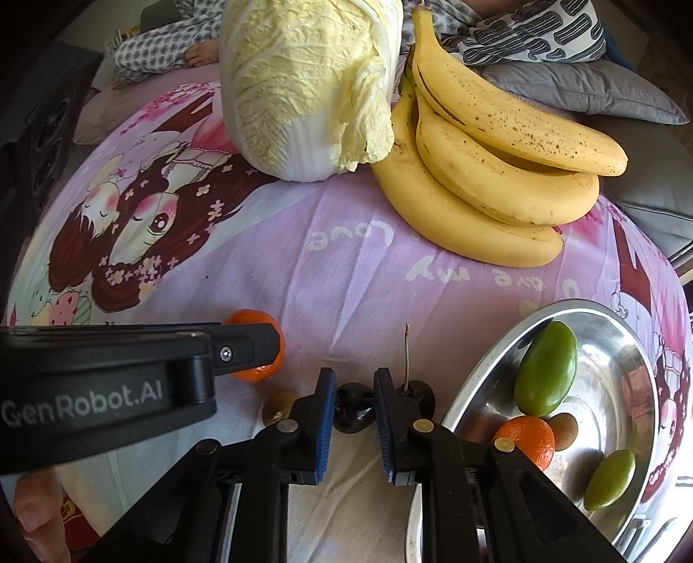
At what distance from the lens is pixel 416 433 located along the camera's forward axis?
0.073 metres

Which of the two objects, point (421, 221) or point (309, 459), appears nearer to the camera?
point (309, 459)

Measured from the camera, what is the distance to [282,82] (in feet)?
0.292

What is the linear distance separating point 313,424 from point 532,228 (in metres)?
0.187

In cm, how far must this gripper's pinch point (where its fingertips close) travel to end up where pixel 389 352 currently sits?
3.0

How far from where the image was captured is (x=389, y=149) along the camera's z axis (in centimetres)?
11.2

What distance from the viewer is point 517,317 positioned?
15.5 cm

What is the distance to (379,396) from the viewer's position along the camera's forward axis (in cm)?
10.0

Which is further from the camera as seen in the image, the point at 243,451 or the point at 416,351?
the point at 416,351

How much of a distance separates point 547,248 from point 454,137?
0.355 ft

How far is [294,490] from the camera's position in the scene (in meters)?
0.122

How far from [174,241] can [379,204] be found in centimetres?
16.4

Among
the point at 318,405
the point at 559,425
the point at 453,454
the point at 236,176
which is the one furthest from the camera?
the point at 236,176

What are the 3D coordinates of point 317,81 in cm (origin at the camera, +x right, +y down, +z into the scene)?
(-1.6, -10.4, 9.1)

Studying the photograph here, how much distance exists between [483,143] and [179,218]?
0.236 m

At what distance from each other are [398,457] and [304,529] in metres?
0.104

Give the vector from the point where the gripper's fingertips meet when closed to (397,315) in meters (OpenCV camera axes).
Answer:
(0.026, -0.030, 0.028)

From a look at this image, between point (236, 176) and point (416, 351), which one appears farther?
point (236, 176)

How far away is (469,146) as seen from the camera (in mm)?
124

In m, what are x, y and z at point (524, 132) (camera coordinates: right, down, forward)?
(0.098, -0.098, 0.104)

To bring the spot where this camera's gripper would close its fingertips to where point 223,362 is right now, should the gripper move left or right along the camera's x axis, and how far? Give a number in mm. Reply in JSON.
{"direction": "left", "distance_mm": 46}

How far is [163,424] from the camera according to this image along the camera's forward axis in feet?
0.117

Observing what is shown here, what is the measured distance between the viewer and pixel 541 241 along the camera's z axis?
0.154m

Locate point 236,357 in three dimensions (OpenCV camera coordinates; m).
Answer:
(-0.042, 0.019, 0.090)

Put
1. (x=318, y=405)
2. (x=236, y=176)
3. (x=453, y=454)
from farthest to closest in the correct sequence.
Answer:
(x=236, y=176) > (x=318, y=405) > (x=453, y=454)

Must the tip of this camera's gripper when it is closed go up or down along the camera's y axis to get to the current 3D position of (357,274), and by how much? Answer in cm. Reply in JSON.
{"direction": "up", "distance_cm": 5.5}

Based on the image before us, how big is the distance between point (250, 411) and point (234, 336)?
70mm
